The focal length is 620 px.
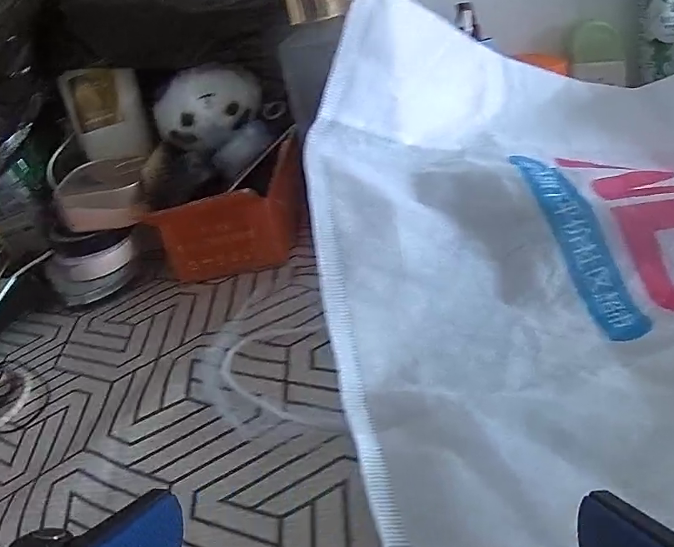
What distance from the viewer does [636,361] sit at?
0.893 ft

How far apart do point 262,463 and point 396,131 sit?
231mm

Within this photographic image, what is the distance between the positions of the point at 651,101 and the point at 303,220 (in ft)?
1.027

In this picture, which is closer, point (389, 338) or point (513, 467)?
point (513, 467)

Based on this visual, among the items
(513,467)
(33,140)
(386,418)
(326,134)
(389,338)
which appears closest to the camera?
(513,467)

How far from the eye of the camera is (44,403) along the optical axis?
0.360 meters

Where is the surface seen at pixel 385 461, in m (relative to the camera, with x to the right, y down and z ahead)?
(0.020, 0.079, 0.255)

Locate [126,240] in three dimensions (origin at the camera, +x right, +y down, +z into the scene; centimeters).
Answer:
(-15.2, -2.7, 43.2)

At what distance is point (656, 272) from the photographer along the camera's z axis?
12.46 inches

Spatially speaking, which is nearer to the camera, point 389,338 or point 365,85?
point 389,338

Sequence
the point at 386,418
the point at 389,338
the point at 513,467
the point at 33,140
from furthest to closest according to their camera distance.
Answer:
the point at 33,140 → the point at 389,338 → the point at 386,418 → the point at 513,467

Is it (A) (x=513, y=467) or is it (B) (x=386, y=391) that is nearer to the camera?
(A) (x=513, y=467)

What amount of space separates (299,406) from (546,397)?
123 millimetres

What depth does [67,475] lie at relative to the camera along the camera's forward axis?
0.296m

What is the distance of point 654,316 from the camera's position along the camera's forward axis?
0.303m

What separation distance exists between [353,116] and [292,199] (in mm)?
80

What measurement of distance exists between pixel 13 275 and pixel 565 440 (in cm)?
40.9

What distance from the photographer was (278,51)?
0.390 m

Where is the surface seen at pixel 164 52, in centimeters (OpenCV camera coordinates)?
(-12.4, -16.1, 41.9)

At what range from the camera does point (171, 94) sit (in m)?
0.433

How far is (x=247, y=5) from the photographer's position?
0.398 metres

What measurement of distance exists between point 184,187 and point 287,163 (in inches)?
2.80

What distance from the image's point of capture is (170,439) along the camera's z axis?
30.8 centimetres
